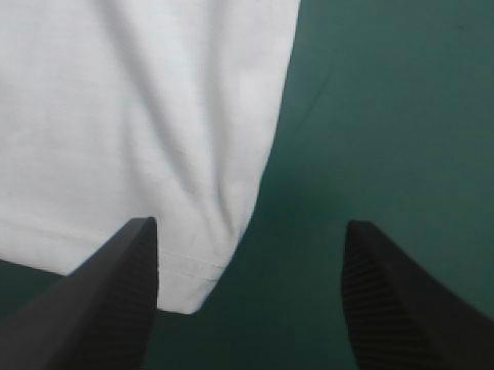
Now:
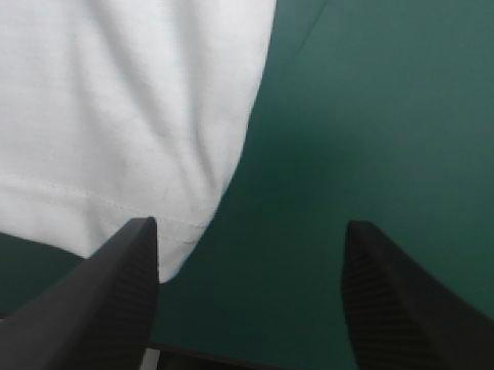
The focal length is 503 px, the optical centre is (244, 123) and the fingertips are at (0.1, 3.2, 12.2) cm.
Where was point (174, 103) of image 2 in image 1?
[201, 167]
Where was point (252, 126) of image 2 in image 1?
[264, 185]
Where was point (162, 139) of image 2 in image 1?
[191, 195]
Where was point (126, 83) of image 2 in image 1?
[164, 151]
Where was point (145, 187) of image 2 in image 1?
[177, 233]
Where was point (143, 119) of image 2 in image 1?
[177, 179]
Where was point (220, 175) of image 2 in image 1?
[238, 225]
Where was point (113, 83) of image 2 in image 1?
[155, 151]
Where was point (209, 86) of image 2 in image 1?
[230, 153]
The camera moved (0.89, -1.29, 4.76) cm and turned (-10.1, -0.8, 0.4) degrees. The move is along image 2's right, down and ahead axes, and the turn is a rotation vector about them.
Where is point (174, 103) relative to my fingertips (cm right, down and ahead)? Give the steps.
In image 1: (201, 167)
Lens distortion: small
Without the rotation = (201, 167) rotated by (10.1, 0.8, -0.4) degrees = (208, 78)
Shift in x = 208 - 174 = 34 px
Pixels from centre = 208 - 244 = -36 px
Depth = (focal length * move right - pixels from centre * move ahead) / shift = (503 * 0.89 - (-36) * 4.76) / 34 = (447.67 - (-171.36)) / 34 = 619.03 / 34 = 18.2 cm
Right of the camera = (x - centre x) * depth / focal length = (174 - 244) * 18.2 / 503 = -2.5 cm
Down from the camera = (y - centre y) * depth / focal length = (103 - 123) * 18.2 / 503 = -0.7 cm
From the fingertips = (right, down, depth) - fingertips = (-2.5, -0.7, 18.2) - (0.1, 3.2, 12.2) = (-2.6, -3.9, 6.0) cm
Would closing now pinch that exact spot? no
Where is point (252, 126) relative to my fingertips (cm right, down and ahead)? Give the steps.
In image 1: (264, 185)
Lens distortion: small
Without the rotation = (264, 185) rotated by (10.1, 0.8, -0.4) degrees = (271, 96)
Shift in y = 96 - 126 = -30 px
Pixels from centre = 96 - 123 = -27 px
Depth = (focal length * move down - pixels from centre * move ahead) / shift = (503 * (-1.29) - (-27) * 4.76) / (-30) = (-648.87 - (-128.52)) / (-30) = -520.35 / (-30) = 17.3 cm
Right of the camera = (x - centre x) * depth / focal length = (252 - 244) * 17.3 / 503 = 0.3 cm
Down from the camera = (y - centre y) * depth / focal length = (126 - 123) * 17.3 / 503 = 0.1 cm
From the fingertips = (right, down, depth) - fingertips = (0.3, 0.1, 17.3) - (0.1, 3.2, 12.2) = (0.2, -3.1, 5.1) cm
Would closing now pinch that exact spot? no
